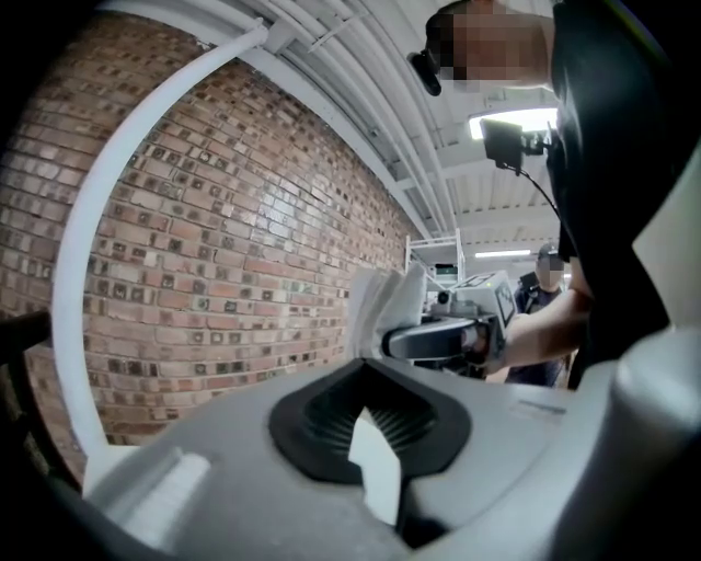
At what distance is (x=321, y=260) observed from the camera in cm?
91.0

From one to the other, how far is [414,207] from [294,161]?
7.065 feet

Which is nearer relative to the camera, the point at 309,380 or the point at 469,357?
the point at 309,380

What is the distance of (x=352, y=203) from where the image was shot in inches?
45.80

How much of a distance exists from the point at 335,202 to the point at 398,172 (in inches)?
54.24

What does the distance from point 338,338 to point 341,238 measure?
638 millimetres

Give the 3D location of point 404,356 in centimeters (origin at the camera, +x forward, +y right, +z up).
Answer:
(12.2, 4.1, -6.4)

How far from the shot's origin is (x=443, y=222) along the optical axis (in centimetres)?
258.3

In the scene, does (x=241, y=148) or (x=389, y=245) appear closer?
(x=241, y=148)

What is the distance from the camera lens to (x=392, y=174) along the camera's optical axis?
1.846m

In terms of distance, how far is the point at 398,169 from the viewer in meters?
1.862

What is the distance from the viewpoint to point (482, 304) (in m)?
0.162

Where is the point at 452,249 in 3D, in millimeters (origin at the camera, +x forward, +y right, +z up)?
(1625, 1084, 312)

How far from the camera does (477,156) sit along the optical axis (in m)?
1.212

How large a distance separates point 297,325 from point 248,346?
0.826ft

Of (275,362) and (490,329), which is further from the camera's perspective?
(275,362)

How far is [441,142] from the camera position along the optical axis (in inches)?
54.35

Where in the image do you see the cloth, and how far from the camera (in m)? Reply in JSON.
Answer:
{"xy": [383, 312], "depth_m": 0.126}
